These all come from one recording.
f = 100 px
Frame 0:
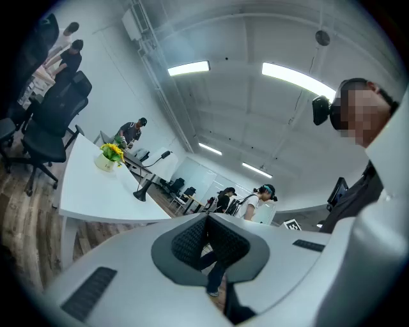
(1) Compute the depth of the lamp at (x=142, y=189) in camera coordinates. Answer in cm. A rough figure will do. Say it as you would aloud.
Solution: fifty-six centimetres
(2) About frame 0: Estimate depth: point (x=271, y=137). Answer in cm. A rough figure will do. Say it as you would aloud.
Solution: two hundred ninety-two centimetres
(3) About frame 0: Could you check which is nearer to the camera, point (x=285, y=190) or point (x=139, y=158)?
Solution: point (x=139, y=158)
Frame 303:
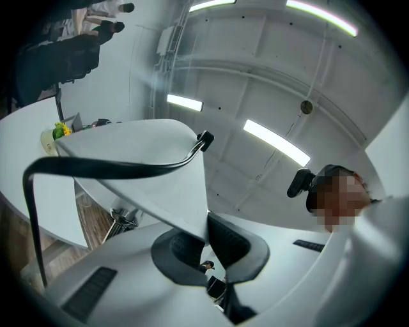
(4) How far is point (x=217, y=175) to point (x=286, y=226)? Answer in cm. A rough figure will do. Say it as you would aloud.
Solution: three hundred forty centimetres
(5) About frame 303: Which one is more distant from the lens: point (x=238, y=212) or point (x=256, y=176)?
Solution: point (x=238, y=212)
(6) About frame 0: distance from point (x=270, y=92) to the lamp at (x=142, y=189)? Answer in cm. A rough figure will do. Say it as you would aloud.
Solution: three hundred eight centimetres
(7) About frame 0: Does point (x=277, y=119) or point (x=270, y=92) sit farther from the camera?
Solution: point (x=277, y=119)
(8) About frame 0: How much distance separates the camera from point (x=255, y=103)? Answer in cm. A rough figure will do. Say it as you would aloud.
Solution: two hundred thirty-one centimetres
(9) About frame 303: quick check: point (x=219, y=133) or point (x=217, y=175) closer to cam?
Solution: point (x=219, y=133)
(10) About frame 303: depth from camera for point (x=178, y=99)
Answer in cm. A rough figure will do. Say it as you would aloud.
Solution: two hundred eight centimetres
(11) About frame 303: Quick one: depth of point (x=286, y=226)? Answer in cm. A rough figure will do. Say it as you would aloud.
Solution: two hundred sixty-two centimetres
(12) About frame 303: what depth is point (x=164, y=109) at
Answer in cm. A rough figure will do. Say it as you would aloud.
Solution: three hundred eleven centimetres
